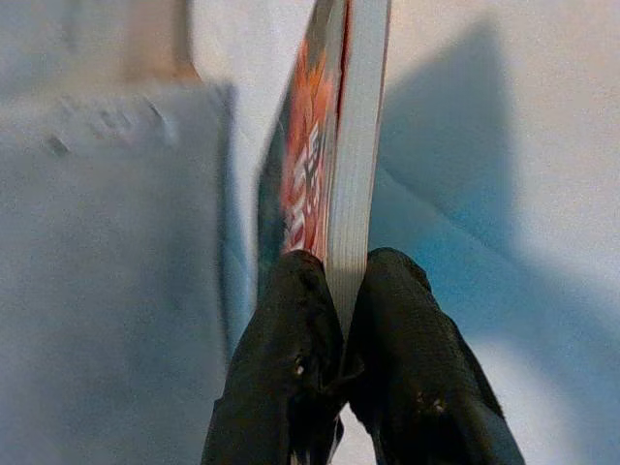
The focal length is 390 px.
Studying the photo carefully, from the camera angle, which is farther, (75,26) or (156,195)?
(75,26)

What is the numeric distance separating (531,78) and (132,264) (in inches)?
10.41

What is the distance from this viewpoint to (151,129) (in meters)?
0.332

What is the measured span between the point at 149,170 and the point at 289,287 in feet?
0.913

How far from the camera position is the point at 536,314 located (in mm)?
145

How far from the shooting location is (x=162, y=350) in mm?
276

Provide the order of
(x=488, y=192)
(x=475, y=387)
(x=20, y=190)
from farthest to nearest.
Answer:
(x=20, y=190) > (x=488, y=192) > (x=475, y=387)

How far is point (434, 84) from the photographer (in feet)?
0.636

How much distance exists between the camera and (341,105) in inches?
3.25

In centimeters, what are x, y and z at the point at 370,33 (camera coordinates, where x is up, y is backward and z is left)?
(4.2, -8.4, -1.3)

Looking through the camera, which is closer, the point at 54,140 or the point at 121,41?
the point at 54,140

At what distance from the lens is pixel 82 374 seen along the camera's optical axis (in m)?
0.249

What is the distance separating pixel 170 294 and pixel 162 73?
0.315 metres

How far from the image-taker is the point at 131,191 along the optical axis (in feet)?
0.992

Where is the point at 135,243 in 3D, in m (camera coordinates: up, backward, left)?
(-0.010, -0.288, 0.128)

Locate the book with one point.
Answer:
[334,154]

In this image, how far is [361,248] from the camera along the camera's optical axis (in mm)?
79

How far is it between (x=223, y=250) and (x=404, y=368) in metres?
0.298
